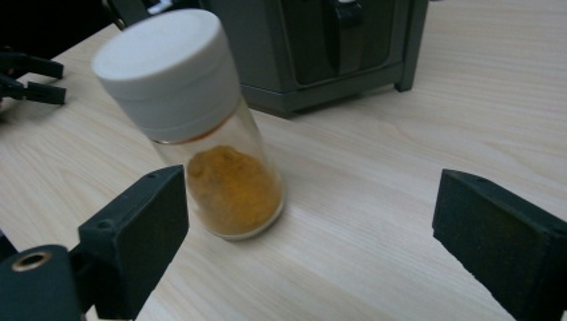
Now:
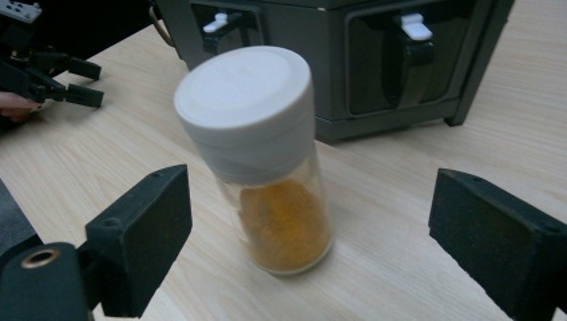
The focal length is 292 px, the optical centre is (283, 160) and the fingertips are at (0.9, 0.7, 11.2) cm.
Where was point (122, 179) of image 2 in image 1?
[86, 170]
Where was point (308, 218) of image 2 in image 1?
[256, 182]
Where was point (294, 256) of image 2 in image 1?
[245, 218]
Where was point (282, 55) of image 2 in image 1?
[197, 15]
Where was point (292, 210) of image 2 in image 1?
[240, 176]
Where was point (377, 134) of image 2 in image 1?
[331, 104]
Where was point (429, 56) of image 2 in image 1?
[359, 18]
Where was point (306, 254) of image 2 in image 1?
[256, 216]
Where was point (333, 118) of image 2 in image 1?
[283, 90]
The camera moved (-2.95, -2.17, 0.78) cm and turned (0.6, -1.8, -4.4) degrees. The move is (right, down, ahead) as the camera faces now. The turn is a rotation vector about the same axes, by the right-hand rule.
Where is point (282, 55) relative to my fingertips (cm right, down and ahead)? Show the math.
In image 1: (197, 15)
Lens distortion: small
With the camera's turn undone = (197, 15) rotated by (-0.6, 1.8, 4.4) degrees = (218, 14)
Shift in x = 218 - 282 = -64 px
Pixels from centre = 218 - 283 = -65 px
Depth = (focal length · move right - pixels from centre · move ahead) / shift = (292 · (-2.95) - (-65) · 0.78) / (-64) = (-861.4 - (-50.7)) / (-64) = -810.7 / (-64) = 12.7 cm
Right of the camera = (x - centre x) · depth / focal length = (282 - 283) · 12.7 / 292 = 0.0 cm
Down from the camera = (y - centre y) · depth / focal length = (55 - 160) · 12.7 / 292 = -4.6 cm
Offset = (right, down, depth) - fingertips = (0.0, -4.6, 12.7) - (0.9, 0.7, 11.2) = (-0.9, -5.3, 1.5) cm
Is that point where the fingertips would close? no
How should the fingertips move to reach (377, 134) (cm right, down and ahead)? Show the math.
In image 1: (331, 104)
Lens distortion: small
With the camera's turn undone = (331, 104) rotated by (-0.6, 1.8, 4.4) degrees = (344, 111)
Shift in x = 344 - 377 = -33 px
Pixels from centre = 344 - 283 = 61 px
Depth = (focal length · move right - pixels from centre · move ahead) / shift = (292 · (-2.95) - 61 · 0.78) / (-33) = (-861.4 - 47.58) / (-33) = -908.98 / (-33) = 27.5 cm
Right of the camera ≈ 9.0 cm
Down from the camera ≈ -2.4 cm
Offset = (right, down, depth) - fingertips = (9.0, -2.4, 27.5) - (0.9, 0.7, 11.2) = (8.1, -3.1, 16.3) cm
Is that point where the fingertips would close? no
